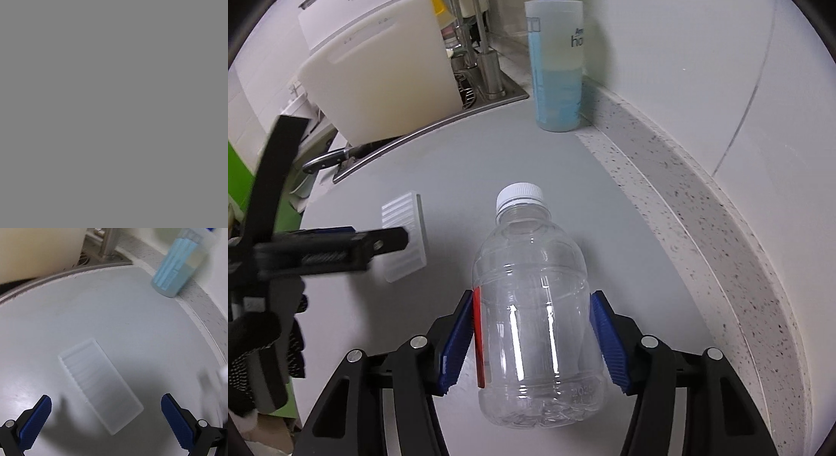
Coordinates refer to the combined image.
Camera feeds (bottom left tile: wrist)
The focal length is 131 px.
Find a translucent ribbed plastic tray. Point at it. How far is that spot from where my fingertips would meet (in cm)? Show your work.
Where the fingertips would meet: pixel (104, 393), depth ≈ 13.1 cm
Translucent ribbed plastic tray: pixel (100, 383), depth ≈ 14.9 cm
Ahead = object depth - fingertip depth = 14.9 - 13.1 = 1.8 cm
Right of the fingertips ≈ -0.5 cm
Down from the fingertips ≈ -0.7 cm
Straight-line distance = sqrt(ahead^2 + right^2 + down^2) = sqrt(1.8^2 + (-0.5)^2 + (-0.7)^2) = 2.0 cm
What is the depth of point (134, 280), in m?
0.236
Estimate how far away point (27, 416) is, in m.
0.072
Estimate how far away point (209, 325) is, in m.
0.223
